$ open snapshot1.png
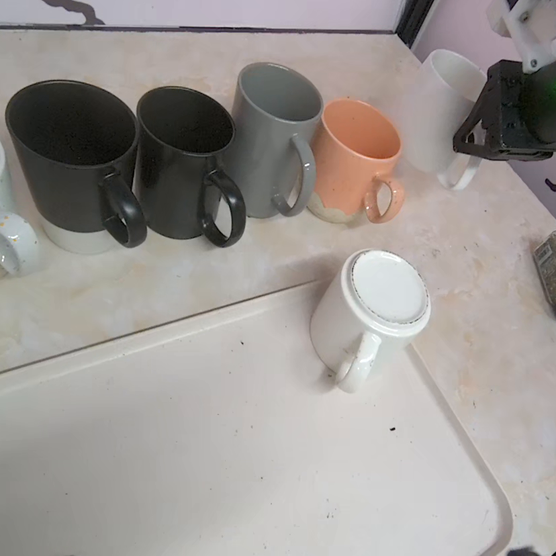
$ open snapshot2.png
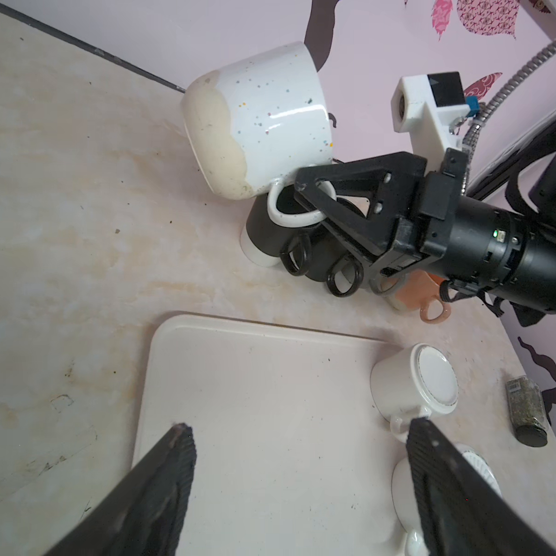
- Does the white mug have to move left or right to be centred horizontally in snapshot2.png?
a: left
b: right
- a
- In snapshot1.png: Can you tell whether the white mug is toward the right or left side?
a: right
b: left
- a
